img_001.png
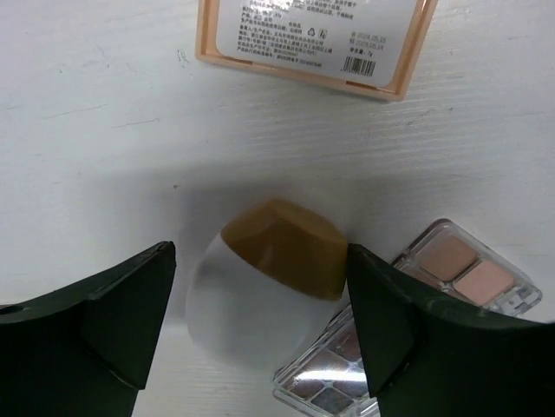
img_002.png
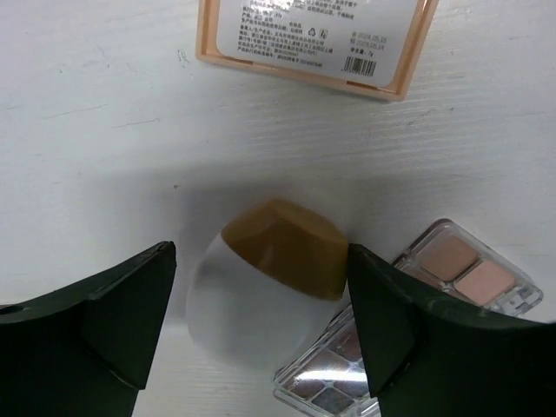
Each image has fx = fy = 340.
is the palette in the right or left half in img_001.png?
right
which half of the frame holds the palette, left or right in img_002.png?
right
